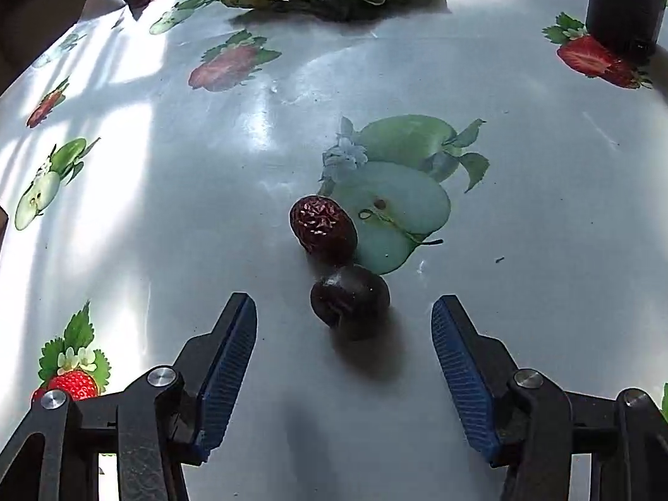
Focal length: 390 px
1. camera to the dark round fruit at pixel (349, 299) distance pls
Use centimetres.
12.3
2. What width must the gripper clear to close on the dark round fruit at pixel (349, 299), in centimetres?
2.5
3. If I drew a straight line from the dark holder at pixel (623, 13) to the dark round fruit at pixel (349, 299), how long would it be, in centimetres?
24.0
